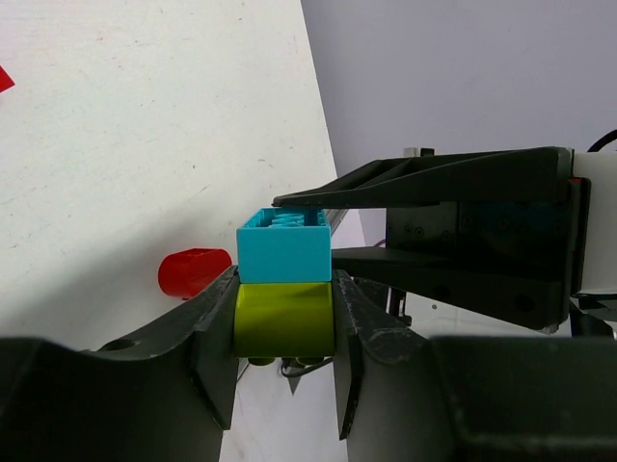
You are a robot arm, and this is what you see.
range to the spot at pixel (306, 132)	593mm
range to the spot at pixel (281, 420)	509mm
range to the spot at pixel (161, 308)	326mm
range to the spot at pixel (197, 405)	90mm
